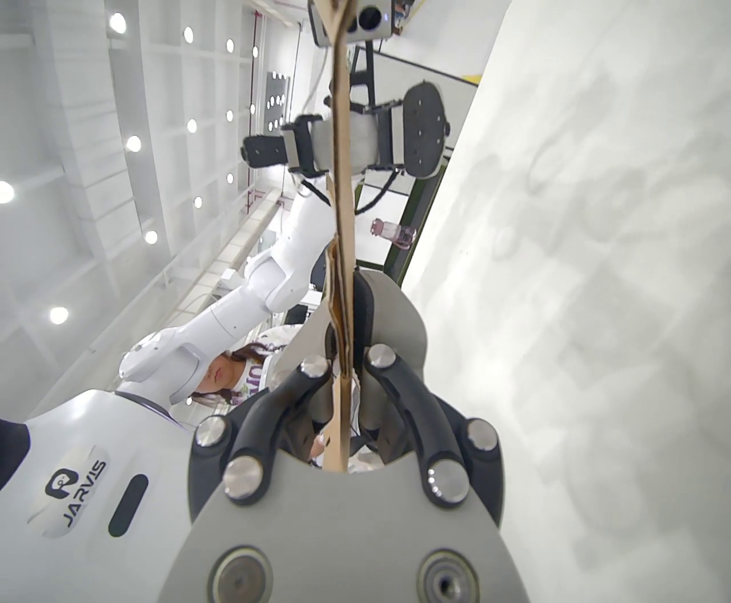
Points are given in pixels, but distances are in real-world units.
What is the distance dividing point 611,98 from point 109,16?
545.0 cm

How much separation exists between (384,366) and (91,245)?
5.403 metres

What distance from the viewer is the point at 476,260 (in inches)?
14.92

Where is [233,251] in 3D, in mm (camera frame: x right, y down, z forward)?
(-2683, -719, 5712)

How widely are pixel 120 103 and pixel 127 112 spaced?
0.493 feet

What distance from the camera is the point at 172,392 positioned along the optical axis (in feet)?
1.577

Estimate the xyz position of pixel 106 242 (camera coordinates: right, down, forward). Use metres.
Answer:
(-3.765, -0.630, 3.808)

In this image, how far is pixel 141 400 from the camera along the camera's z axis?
1.366 feet

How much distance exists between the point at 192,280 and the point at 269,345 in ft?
17.014

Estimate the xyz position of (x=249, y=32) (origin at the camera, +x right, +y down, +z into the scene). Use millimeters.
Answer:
(-2166, -4954, 5003)

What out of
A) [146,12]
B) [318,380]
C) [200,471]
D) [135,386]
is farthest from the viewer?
[146,12]

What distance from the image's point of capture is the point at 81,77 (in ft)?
9.664

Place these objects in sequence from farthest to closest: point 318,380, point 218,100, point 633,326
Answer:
point 218,100, point 633,326, point 318,380

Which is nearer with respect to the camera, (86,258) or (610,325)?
(610,325)

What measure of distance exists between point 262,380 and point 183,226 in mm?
5231

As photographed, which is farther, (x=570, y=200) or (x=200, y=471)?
(x=570, y=200)

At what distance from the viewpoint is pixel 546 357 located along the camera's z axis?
237 millimetres

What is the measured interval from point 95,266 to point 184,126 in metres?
2.647

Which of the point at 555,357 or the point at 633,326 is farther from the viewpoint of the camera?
the point at 555,357

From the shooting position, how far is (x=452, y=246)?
1.518 ft

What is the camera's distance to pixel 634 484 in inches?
5.72

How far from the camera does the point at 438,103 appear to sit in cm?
17.1

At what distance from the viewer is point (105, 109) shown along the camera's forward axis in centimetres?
337.1
